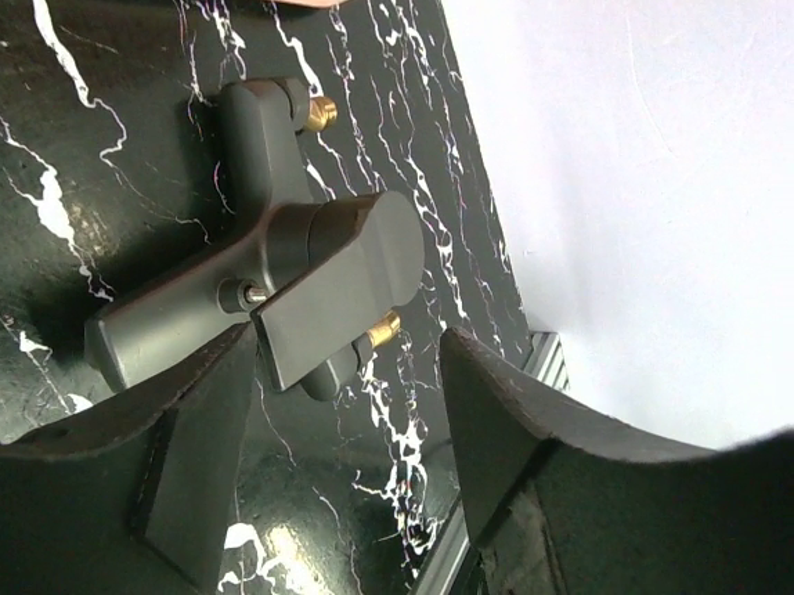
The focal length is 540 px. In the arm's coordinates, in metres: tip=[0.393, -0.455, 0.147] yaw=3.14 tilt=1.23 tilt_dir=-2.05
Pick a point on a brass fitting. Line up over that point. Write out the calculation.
Brass fitting: pixel (321, 107)
Going straight down, the gripper lands at: (294, 337)
Error right in the picture: about 0.106 m
Error up in the picture: about 0.131 m
Picture right, in the arm's axes = (cos(yaw), sin(yaw)) = (cos(3.14), sin(3.14)) = (-1.000, 0.002)
Picture up, in the arm's axes = (-sin(yaw), cos(yaw)) = (-0.002, -1.000)
Move = error right * picture right + error up * picture up = 0.106 * (-1.000, 0.002) + 0.131 * (-0.002, -1.000) = (-0.106, -0.131) m
Target = tip + move = (0.393, -0.455) + (-0.106, -0.131) = (0.287, -0.586) m
Length of the move = sqrt((-0.106)^2 + (-0.131)^2) = 0.169 m
Lined up to begin with (within 0.02 m)? 0.169 >= 0.02, so no
